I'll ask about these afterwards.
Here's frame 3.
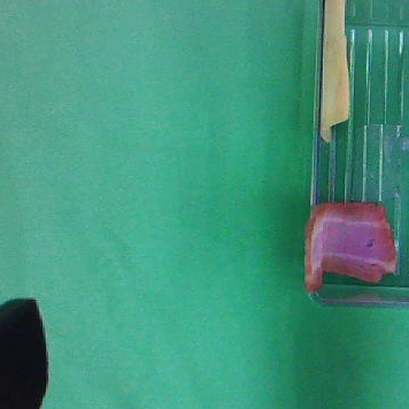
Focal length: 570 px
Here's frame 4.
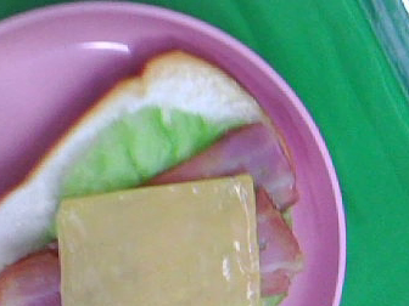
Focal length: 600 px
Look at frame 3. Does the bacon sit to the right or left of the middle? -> Right.
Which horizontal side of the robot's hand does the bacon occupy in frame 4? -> Left.
